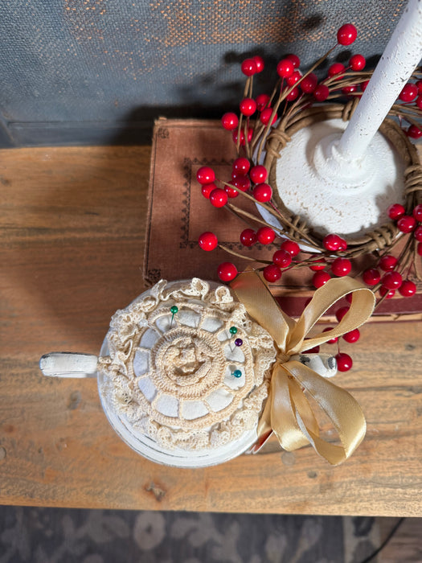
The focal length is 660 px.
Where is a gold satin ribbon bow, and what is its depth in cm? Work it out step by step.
Pixel: (301, 377)
Opposite edges: (260, 274), (332, 464)
Size in pixels = √((332 - 260)² + (464 - 274)²) = 203 px
True size ≈ 11.4 cm
Distance from the camera = focal length · true size / size in pixels = 660 · 11.4 / 203 = 37.1 cm
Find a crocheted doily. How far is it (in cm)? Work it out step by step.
Pixel: (188, 365)
Opposite edges: (119, 310), (256, 423)
Size in pixels = √((256 - 119)² + (423 - 310)²) = 178 px
True size ≈ 9.5 cm
Distance from the camera = focal length · true size / size in pixels = 660 · 9.5 / 178 = 35.2 cm
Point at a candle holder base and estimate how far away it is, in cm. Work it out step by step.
Pixel: (339, 180)
Opposite edges: (276, 162), (403, 199)
Size in pixels = √((403 - 276)² + (199 - 162)²) = 132 px
True size ≈ 8.1 cm
Distance from the camera = focal length · true size / size in pixels = 660 · 8.1 / 132 = 40.5 cm
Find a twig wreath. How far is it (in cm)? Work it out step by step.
Pixel: (262, 182)
Opposite edges: (279, 62), (380, 298)
Size in pixels = √((380 - 279)² + (298 - 62)²) = 257 px
True size ≈ 16.0 cm
Distance from the camera = focal length · true size / size in pixels = 660 · 16.0 / 257 = 41.1 cm
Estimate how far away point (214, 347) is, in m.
0.350
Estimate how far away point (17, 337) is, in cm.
48.1
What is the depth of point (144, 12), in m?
0.402
